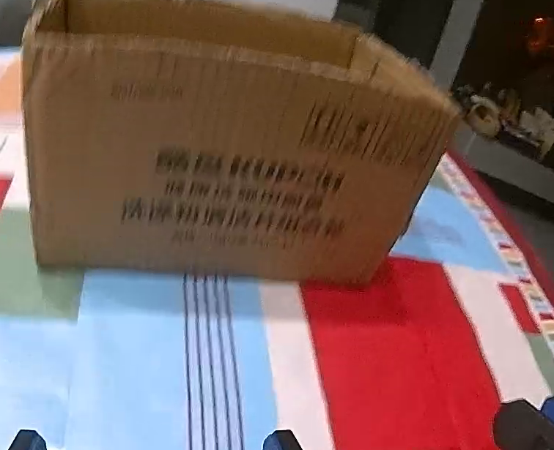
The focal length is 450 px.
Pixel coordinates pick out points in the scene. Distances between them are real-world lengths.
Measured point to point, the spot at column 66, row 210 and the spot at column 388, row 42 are 338.7 centimeters apart.
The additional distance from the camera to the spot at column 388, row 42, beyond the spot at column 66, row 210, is 292.5 centimeters.
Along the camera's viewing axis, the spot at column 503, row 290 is 40.2 centimeters out.
